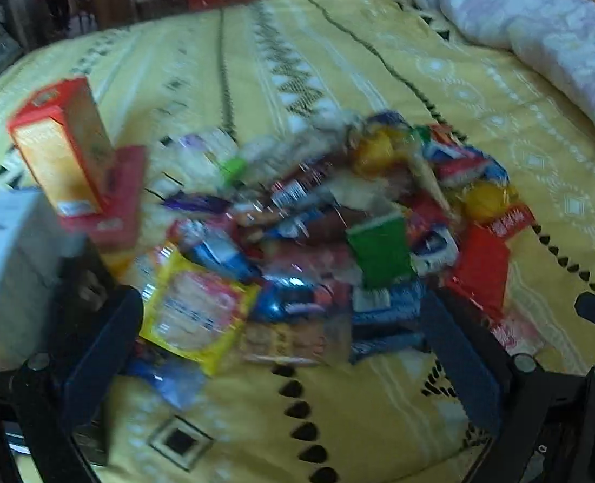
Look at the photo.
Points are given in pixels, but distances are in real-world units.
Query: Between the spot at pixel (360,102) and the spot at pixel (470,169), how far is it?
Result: 26.4 cm
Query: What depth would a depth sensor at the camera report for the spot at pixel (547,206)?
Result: 34.6 cm
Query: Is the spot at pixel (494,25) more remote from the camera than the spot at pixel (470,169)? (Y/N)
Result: Y
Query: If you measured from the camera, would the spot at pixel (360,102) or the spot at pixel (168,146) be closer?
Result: The spot at pixel (168,146)
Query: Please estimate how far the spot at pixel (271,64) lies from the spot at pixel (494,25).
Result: 51.7 cm
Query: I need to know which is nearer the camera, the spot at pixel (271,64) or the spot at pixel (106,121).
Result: The spot at pixel (106,121)
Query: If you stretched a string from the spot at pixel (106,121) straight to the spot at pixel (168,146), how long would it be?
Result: 16.3 cm
